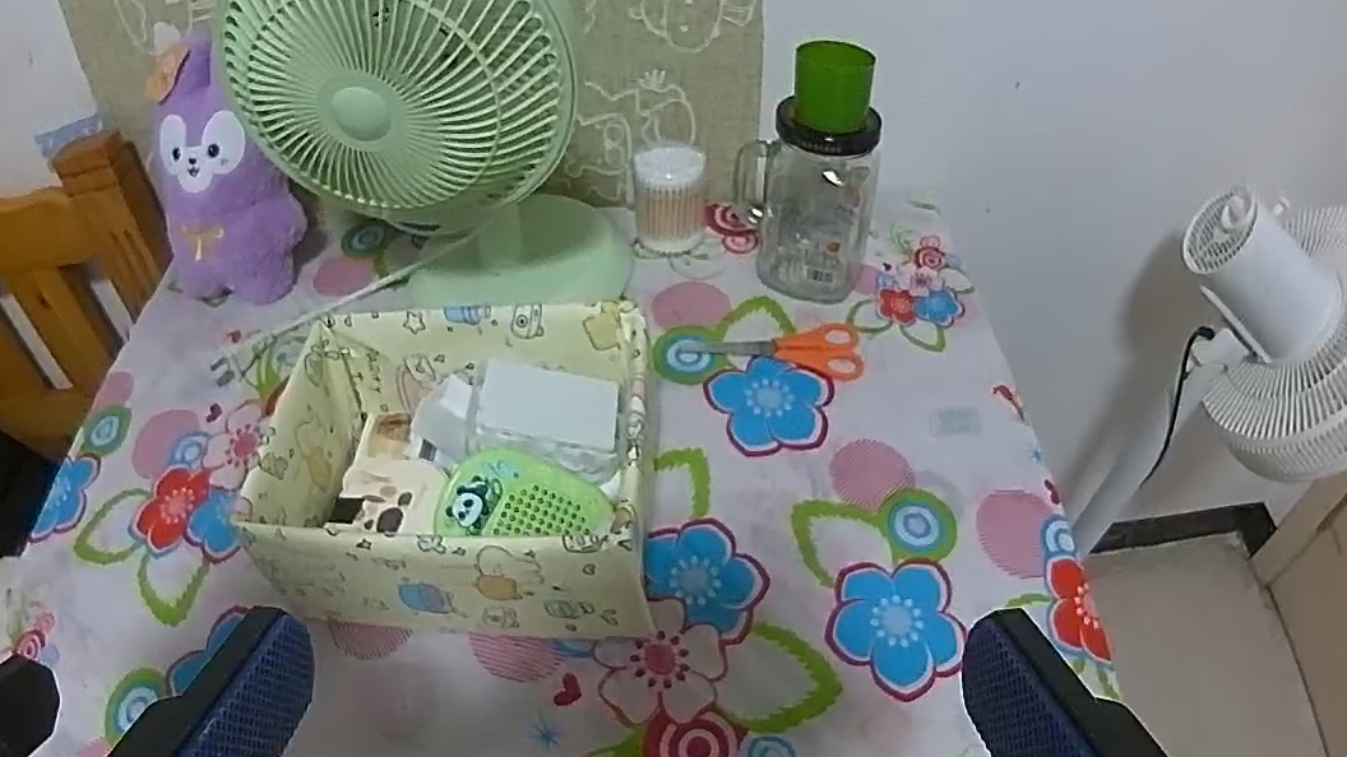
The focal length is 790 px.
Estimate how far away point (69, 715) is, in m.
0.359
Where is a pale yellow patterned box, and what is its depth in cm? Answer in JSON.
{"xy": [439, 577], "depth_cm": 34.7}
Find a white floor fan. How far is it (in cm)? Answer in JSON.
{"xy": [1304, 321], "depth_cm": 51.2}
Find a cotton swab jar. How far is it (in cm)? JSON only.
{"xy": [669, 195], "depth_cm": 58.0}
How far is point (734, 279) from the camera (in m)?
0.595
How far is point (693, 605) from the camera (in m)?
0.413
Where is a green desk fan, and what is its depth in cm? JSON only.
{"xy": [401, 92], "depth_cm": 36.7}
